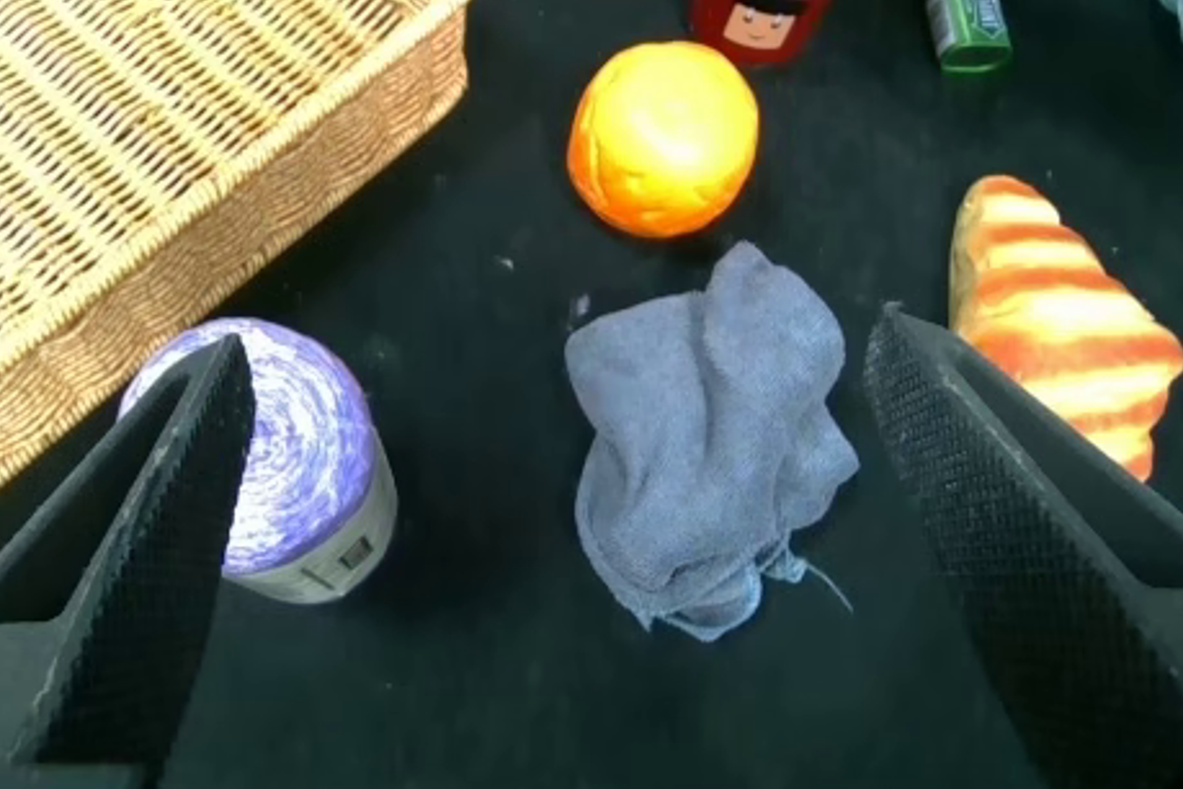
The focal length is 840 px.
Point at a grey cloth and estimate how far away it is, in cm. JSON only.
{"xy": [704, 370], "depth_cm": 27.9}
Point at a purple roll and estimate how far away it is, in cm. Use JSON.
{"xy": [310, 535], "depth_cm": 19.6}
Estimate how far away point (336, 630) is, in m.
0.29
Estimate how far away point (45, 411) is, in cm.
28.5
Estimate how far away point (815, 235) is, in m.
0.36
